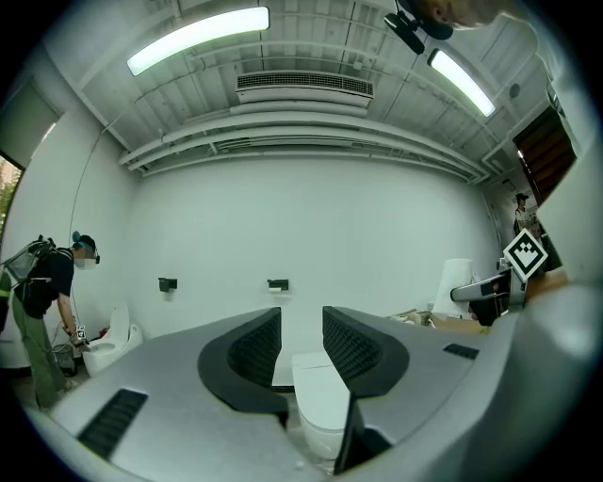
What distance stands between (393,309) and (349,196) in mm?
1347

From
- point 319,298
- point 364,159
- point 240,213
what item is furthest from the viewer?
point 364,159

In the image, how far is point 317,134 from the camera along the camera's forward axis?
138.8cm

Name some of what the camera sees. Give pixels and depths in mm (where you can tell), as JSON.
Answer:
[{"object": "white toilet", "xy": [321, 395]}, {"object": "black paper holder", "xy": [277, 282], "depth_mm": 1262}]

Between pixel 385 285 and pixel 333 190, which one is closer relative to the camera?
pixel 385 285

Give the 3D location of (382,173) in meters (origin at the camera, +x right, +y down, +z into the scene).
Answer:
(1.078, -0.887, 1.687)

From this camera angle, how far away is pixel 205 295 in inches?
48.07

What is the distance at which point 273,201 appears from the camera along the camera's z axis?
1500 millimetres

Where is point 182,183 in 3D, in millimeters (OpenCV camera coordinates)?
(-1642, -764, 1529)

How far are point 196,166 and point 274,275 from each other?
1.86 meters

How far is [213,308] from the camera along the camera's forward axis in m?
1.20

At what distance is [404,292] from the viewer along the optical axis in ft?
4.32

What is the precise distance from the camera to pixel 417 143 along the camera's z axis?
1.52 m

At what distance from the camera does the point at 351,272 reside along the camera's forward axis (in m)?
1.35

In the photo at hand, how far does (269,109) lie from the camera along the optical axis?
1132 millimetres

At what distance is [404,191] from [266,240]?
188.6 centimetres

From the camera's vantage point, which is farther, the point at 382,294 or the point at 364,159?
the point at 364,159

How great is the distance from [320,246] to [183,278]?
151.6cm
